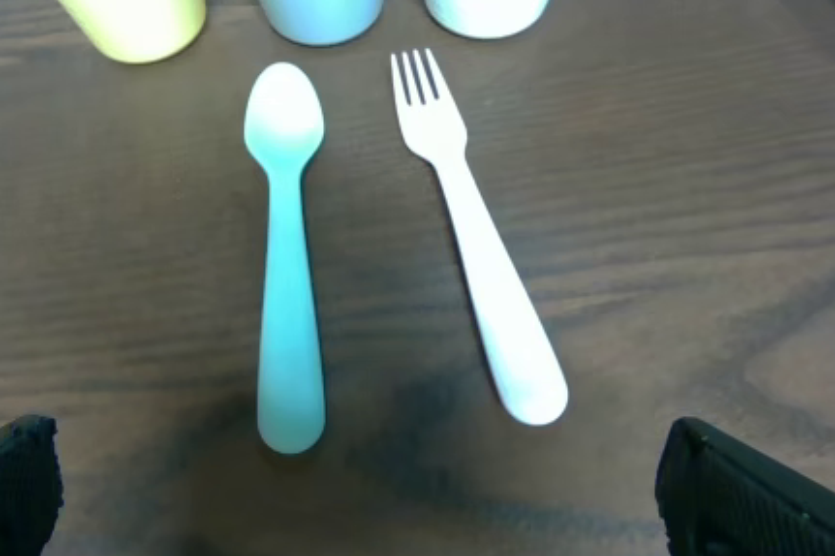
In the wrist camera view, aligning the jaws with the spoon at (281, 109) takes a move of 1 inch to the left and 0 inches up.
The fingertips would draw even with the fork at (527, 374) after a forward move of 4 inches.
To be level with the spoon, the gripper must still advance 7 inches.
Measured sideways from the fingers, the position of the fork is 2 inches to the right.
